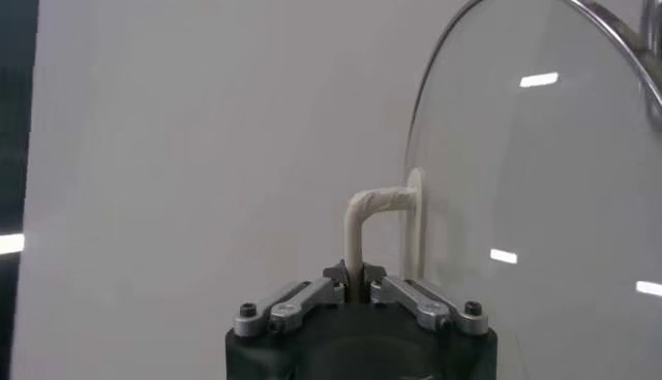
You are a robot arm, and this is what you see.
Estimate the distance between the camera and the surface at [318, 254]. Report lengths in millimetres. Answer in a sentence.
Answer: It's roughly 566 mm from the lens.
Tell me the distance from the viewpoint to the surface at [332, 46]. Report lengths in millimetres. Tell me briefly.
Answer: Roughly 581 mm from the viewpoint.
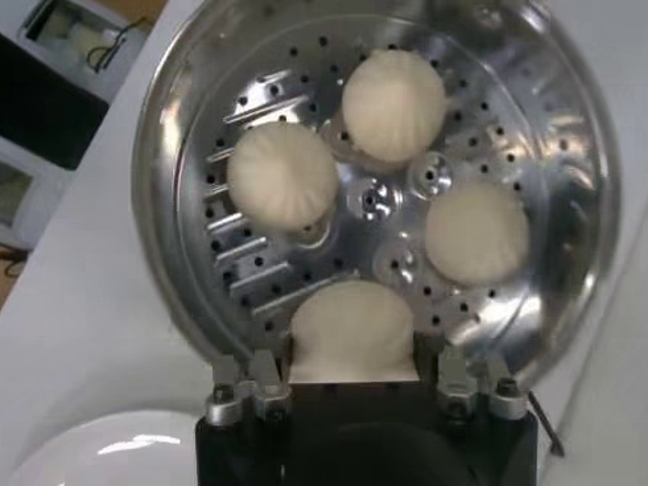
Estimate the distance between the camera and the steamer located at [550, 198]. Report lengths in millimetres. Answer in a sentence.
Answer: It's roughly 311 mm from the lens.
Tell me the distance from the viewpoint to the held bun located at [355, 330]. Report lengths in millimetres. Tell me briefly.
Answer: Roughly 230 mm from the viewpoint.
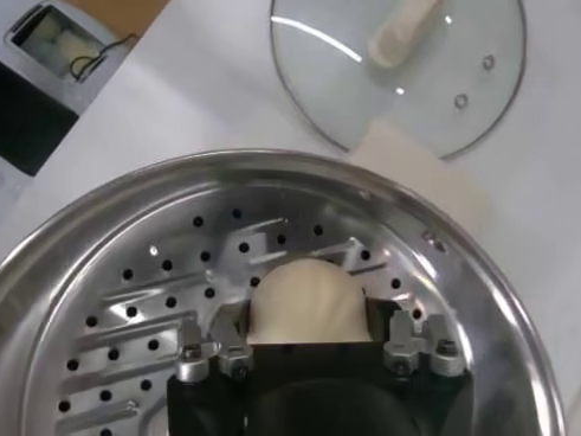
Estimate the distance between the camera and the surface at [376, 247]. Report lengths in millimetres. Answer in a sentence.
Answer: It's roughly 264 mm from the lens.
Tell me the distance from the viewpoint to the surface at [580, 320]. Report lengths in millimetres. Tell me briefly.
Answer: Roughly 416 mm from the viewpoint.
